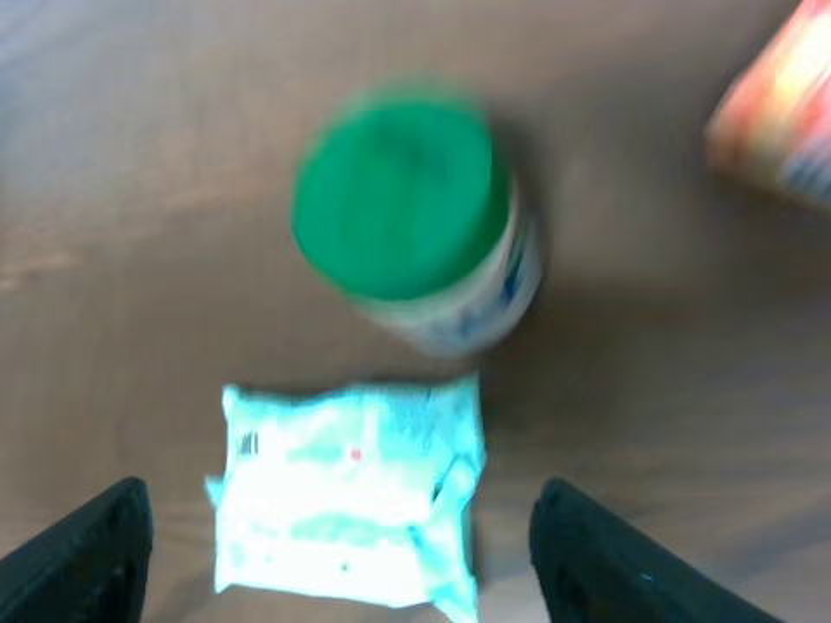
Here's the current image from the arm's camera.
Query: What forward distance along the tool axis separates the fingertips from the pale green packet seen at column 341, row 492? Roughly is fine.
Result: roughly 9 centimetres
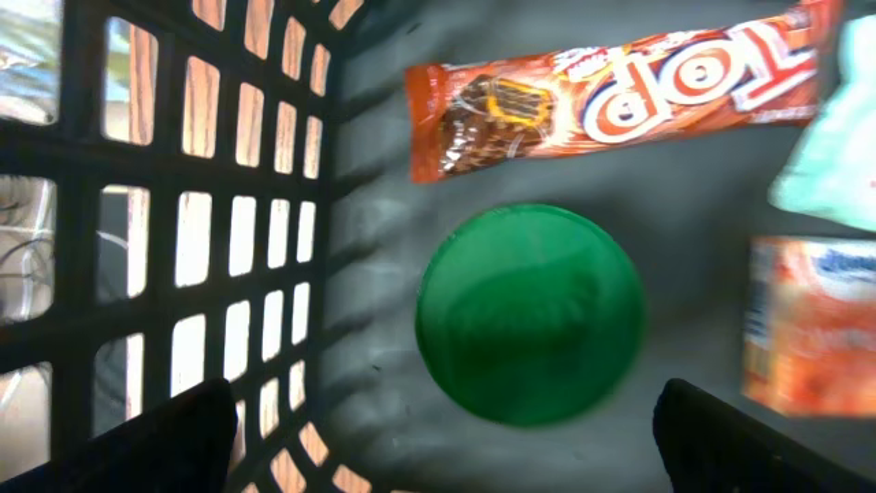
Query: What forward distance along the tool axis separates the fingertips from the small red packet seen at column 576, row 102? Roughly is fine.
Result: roughly 13 centimetres
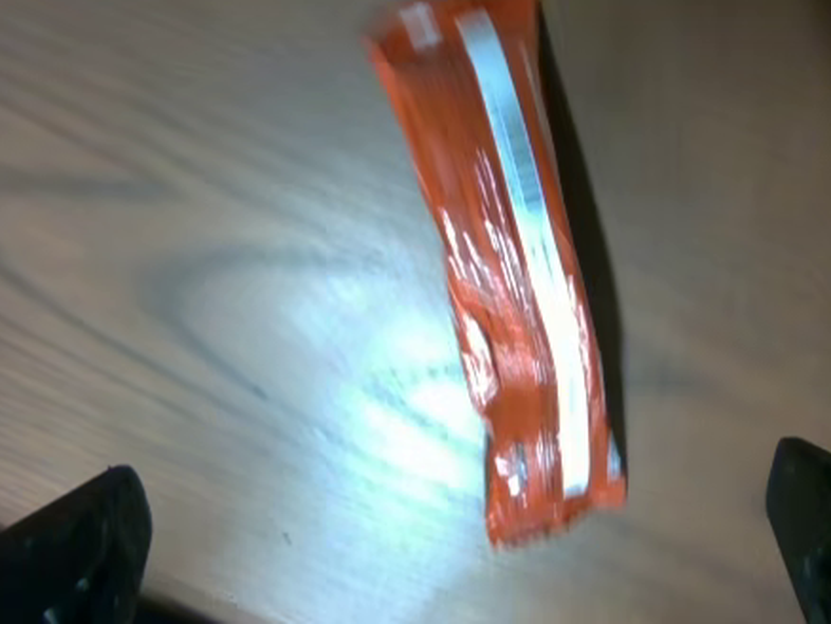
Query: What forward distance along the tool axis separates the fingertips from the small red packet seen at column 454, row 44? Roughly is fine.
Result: roughly 11 centimetres
